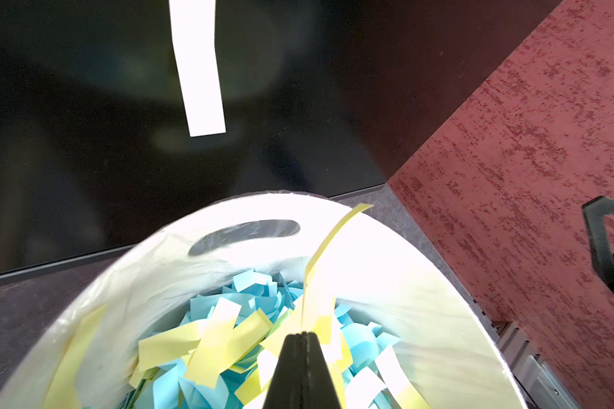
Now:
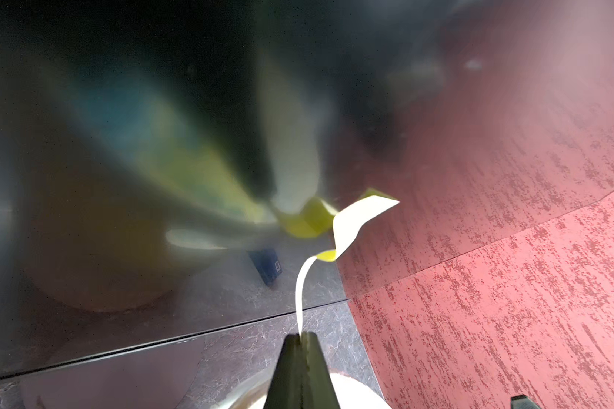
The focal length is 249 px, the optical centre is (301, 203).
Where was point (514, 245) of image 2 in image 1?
[605, 71]
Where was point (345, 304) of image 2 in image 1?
[406, 215]
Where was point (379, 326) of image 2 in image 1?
[450, 228]
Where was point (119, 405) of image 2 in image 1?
hidden
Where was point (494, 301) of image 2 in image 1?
[588, 152]
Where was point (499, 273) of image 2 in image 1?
[588, 116]
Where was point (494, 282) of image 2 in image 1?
[584, 129]
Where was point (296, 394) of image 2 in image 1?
on the gripper
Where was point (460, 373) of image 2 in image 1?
[556, 248]
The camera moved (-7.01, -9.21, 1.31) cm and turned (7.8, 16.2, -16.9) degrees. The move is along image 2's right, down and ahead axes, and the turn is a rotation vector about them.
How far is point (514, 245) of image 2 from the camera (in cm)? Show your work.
Match in image 1: (605, 71)
Lens distortion: small, but non-square pixels can throw off triangulation
Depth by eye ≈ 55.3 cm
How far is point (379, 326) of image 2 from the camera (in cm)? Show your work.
Match in image 1: (450, 228)
Lens distortion: small, but non-square pixels can throw off triangulation
Depth by eye ≈ 73.0 cm
